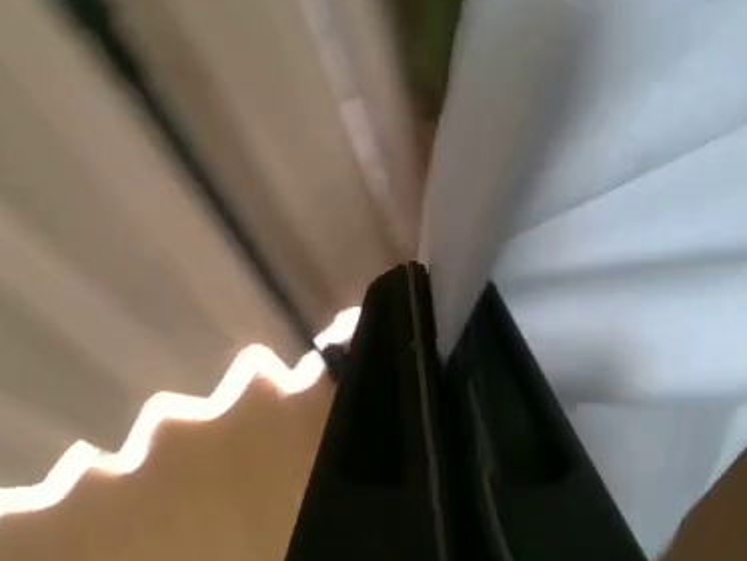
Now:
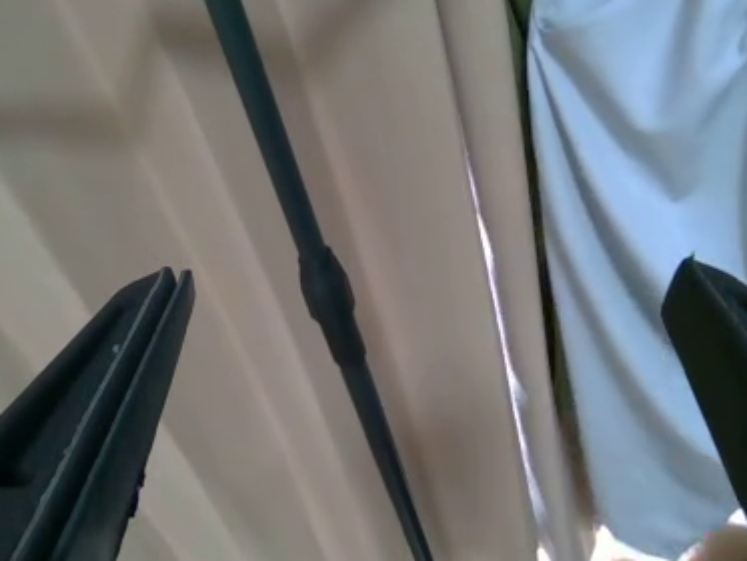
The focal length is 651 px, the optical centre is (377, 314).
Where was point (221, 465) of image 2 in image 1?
[87, 240]
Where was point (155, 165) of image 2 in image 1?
out of view
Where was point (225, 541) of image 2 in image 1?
[116, 316]
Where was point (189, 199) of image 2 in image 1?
out of view
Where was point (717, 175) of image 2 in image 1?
out of view
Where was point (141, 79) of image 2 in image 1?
out of view
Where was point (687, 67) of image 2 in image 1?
out of view
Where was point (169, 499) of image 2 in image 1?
[44, 282]
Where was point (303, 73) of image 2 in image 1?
out of view
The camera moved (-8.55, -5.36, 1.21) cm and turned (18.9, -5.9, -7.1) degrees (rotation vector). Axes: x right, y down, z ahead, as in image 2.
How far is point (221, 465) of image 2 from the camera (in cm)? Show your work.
Same point in image 1: (87, 240)
Lens distortion: small
Corrected for the turn = (87, 240) rotated by (-18.9, 5.9, 7.1) degrees = (160, 425)
Disparity in x = 160 - 221 = -61 px
Pixels from centre = 160 - 377 = -217 px
Depth = (focal length * move right - pixels from centre * move ahead) / disparity = (651 * (-8.55) - (-217) * 1.21) / (-61) = (-5566.05 - (-262.57)) / (-61) = -5303.48 / (-61) = 86.9 cm
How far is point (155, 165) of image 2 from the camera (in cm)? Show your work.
Same point in image 1: out of view, so can't triangulate
Depth by eye: about 61.9 cm
